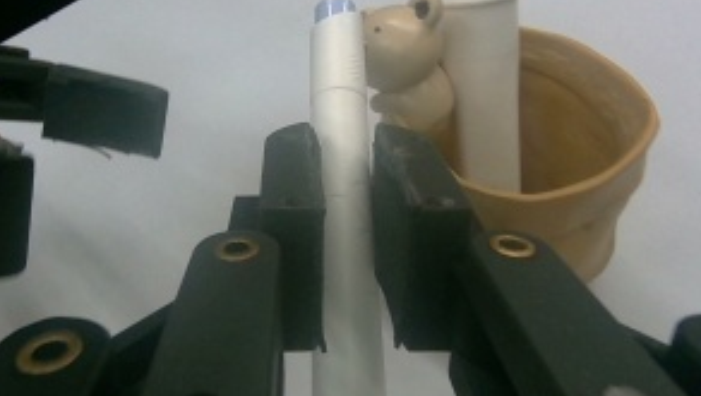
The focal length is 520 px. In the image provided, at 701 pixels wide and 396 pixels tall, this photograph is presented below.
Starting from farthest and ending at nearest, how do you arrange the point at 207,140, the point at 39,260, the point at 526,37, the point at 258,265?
the point at 207,140 → the point at 39,260 → the point at 526,37 → the point at 258,265

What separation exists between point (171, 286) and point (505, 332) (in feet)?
0.597

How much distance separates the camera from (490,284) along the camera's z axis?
0.067 m

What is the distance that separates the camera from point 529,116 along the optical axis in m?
0.189

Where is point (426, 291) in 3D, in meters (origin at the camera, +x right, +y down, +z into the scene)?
(0.011, 0.014, 0.079)

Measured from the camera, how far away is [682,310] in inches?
7.35

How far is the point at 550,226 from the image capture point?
0.140 metres

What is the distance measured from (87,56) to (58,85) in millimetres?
229

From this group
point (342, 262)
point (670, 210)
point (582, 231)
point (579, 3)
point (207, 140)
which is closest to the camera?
point (342, 262)

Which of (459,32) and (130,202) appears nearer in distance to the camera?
(459,32)

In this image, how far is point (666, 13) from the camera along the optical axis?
291 millimetres

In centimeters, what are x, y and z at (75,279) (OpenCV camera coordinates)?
(-12.4, 3.7, 22.6)

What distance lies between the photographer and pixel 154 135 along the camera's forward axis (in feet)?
0.550

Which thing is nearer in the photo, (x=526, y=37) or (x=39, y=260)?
(x=526, y=37)

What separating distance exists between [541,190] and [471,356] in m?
0.137

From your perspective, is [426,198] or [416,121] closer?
[426,198]

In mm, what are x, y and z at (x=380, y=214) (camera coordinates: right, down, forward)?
(5, 3, 89)

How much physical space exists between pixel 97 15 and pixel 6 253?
0.370 metres

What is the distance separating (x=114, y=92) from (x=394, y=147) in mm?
108

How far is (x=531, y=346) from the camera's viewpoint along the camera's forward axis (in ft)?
0.188

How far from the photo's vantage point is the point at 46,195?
0.863 feet

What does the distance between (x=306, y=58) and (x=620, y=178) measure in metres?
0.214

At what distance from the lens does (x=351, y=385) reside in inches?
3.09
